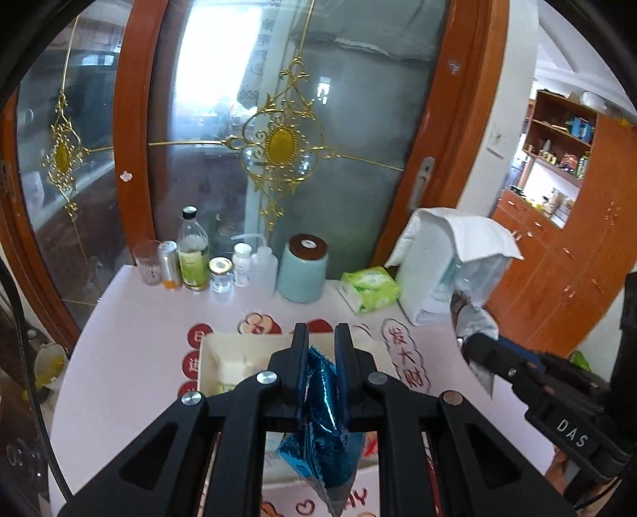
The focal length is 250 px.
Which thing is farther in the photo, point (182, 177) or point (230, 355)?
point (182, 177)

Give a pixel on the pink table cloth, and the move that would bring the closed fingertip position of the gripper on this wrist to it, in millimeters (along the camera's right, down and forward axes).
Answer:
[131,349], offset (-371, 127, 239)

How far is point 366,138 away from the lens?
480 millimetres

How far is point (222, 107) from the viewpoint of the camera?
0.384m

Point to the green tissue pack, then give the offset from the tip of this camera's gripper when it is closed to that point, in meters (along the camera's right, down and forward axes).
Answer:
(368,288), offset (0.123, 0.011, 0.441)

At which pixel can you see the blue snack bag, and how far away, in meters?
(324, 433), 0.082 meters

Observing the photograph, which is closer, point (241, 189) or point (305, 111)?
point (305, 111)

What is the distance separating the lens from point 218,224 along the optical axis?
0.549 meters

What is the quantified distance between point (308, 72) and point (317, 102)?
7.0 centimetres

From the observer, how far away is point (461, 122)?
0.438 m

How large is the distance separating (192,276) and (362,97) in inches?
21.19

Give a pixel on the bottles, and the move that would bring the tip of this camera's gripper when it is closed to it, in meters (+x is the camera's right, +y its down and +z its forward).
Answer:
(192, 250), offset (-0.263, -0.075, 0.342)

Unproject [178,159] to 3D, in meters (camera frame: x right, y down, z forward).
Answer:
(-0.301, -0.239, 0.432)

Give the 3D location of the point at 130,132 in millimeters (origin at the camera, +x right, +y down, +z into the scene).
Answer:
(-392, -289, 340)

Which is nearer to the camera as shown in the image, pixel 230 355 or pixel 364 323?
pixel 230 355

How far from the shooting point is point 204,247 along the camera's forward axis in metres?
0.489

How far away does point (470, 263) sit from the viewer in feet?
1.631

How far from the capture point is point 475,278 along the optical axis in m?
0.524

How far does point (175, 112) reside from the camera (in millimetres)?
365

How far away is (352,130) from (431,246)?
30.9cm

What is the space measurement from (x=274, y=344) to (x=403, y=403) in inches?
14.24
